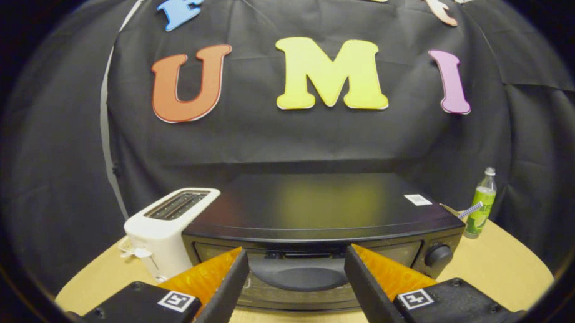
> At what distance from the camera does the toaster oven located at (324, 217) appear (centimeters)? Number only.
22.0
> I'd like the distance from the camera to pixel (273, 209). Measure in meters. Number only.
0.250
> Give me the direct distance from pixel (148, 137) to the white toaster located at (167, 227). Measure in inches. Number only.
20.7
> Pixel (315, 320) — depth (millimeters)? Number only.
218
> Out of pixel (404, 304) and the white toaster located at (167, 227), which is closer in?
pixel (404, 304)
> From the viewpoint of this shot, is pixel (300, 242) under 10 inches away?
yes
